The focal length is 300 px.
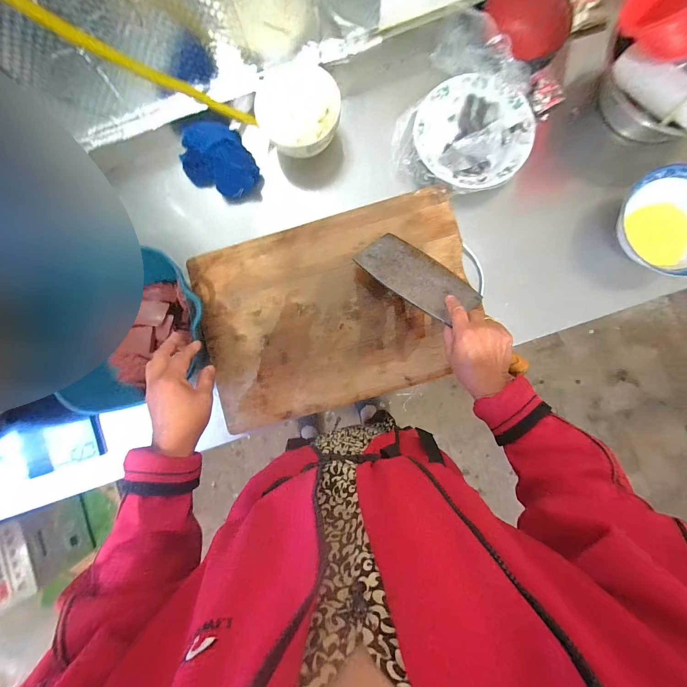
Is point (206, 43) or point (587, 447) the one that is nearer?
point (587, 447)

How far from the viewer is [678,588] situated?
0.567 ft

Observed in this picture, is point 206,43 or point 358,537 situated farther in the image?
point 206,43

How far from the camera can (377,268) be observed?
1.582 feet

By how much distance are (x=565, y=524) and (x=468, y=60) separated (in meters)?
0.692

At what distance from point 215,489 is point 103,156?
1.239 metres

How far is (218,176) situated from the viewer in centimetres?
55.8

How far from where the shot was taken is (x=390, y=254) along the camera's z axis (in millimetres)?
507

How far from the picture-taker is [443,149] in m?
0.541

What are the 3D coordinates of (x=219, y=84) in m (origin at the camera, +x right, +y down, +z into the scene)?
(-0.222, -0.463, 0.536)

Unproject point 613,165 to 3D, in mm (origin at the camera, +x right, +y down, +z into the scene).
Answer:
(501, -330, 556)

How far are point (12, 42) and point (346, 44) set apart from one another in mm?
481

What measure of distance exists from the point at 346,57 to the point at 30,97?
1.666 feet

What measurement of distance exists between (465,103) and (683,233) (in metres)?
0.419

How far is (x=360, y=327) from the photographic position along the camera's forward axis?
1.748ft

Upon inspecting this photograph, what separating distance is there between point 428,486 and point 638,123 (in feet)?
2.321

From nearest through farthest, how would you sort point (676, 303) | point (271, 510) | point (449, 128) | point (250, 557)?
point (250, 557), point (271, 510), point (449, 128), point (676, 303)

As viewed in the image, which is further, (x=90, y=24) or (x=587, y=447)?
(x=90, y=24)

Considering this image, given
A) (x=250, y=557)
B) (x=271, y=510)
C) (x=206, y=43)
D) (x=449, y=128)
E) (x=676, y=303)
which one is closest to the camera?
(x=250, y=557)

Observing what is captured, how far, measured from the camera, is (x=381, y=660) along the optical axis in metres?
0.156

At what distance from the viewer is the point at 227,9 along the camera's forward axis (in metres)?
0.435

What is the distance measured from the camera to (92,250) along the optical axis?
2.201ft

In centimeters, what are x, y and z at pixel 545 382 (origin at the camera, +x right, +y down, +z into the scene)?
(80.1, 15.4, 119.0)
